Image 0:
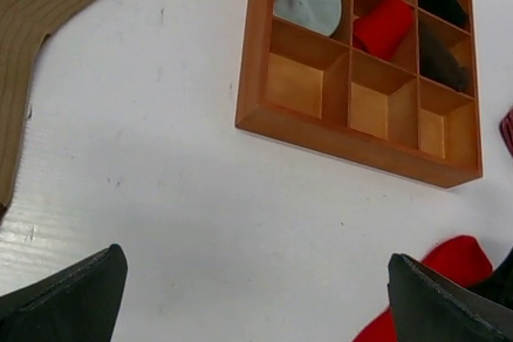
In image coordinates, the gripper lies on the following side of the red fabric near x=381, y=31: left.
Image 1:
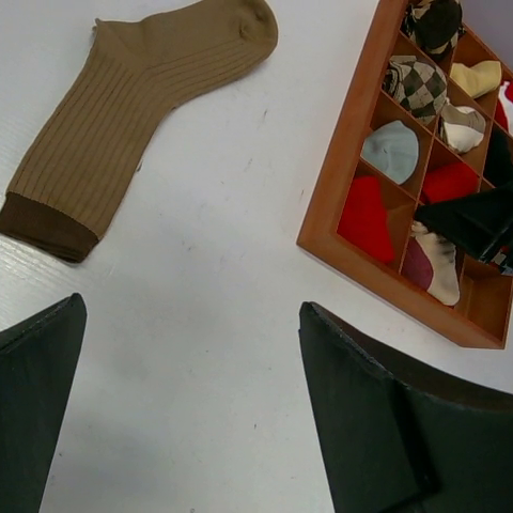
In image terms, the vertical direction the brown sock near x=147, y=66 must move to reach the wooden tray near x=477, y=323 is down.
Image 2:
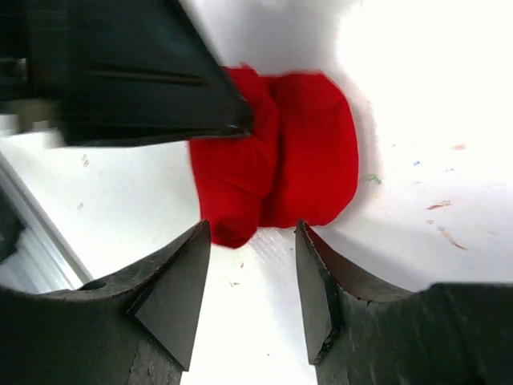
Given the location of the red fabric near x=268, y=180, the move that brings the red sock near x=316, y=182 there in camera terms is 24 millimeters to the left, 1 millimeter up and 4 millimeters forward.
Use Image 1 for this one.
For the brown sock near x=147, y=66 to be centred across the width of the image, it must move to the right.
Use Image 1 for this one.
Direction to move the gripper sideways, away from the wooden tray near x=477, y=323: left.
